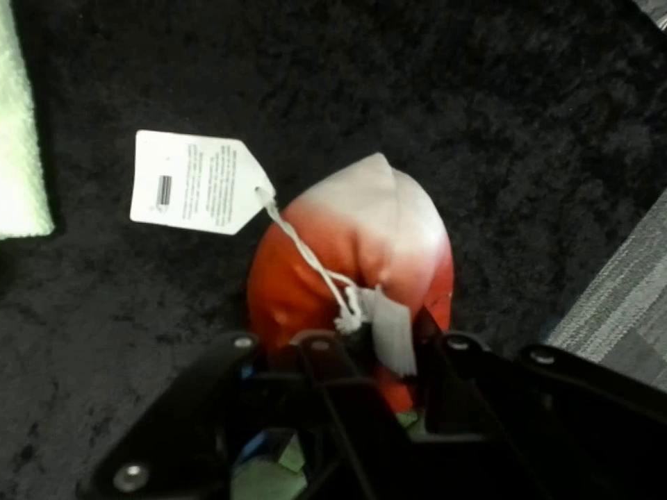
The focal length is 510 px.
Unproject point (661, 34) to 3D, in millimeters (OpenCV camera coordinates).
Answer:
(131, -86, 216)

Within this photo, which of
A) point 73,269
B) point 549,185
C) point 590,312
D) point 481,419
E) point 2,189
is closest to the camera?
point 481,419

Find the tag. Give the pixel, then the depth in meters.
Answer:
[196, 182], 0.174 meters

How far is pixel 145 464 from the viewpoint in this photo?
0.084 m

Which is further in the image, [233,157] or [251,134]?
[251,134]

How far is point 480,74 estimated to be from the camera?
203mm

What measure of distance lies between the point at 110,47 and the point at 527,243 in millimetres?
180

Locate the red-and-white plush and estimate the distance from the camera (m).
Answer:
[360, 240], 0.145 m

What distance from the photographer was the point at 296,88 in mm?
188

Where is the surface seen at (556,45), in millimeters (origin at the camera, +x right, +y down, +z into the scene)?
(87, -80, 207)

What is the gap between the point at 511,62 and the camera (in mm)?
205

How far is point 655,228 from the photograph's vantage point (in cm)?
131.3

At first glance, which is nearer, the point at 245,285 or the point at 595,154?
the point at 245,285

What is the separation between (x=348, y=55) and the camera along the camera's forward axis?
0.190 m

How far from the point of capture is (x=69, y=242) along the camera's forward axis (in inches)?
7.14

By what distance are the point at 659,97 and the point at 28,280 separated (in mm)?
261

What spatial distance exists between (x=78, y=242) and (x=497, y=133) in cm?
16.8

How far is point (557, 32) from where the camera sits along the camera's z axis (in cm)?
20.6

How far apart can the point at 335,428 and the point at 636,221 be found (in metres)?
0.195
